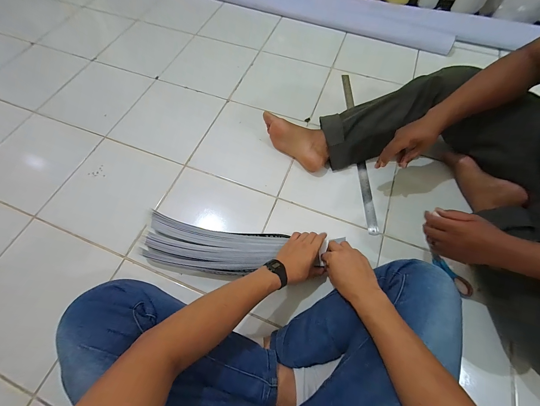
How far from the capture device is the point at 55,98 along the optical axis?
33.17 inches

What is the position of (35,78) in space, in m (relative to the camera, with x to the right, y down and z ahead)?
(-1.066, -0.565, 1.052)

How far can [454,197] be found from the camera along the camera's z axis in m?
0.647

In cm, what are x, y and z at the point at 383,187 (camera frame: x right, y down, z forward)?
(33.1, -4.6, 67.1)

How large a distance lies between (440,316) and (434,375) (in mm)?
120

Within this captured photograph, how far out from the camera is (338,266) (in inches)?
17.50

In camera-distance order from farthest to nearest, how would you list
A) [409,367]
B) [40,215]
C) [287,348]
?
[40,215] → [287,348] → [409,367]

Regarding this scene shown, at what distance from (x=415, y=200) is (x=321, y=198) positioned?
271mm

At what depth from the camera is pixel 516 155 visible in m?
0.574

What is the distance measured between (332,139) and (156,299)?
1.880 ft

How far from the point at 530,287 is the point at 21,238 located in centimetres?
115.2

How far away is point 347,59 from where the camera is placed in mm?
1044

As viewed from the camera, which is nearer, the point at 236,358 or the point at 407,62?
the point at 236,358

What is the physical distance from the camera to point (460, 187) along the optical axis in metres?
0.649

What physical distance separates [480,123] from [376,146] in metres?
0.252

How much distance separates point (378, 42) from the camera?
979 mm

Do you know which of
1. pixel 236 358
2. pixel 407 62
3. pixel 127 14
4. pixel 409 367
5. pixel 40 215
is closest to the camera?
pixel 409 367

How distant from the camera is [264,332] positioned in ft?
1.692

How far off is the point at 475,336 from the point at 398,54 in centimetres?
101.7

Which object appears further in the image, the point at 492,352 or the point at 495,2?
the point at 495,2

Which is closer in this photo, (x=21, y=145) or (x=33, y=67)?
(x=21, y=145)

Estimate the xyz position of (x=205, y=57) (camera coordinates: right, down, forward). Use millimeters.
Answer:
(-297, -668, 1066)

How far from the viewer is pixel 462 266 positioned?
1.891ft
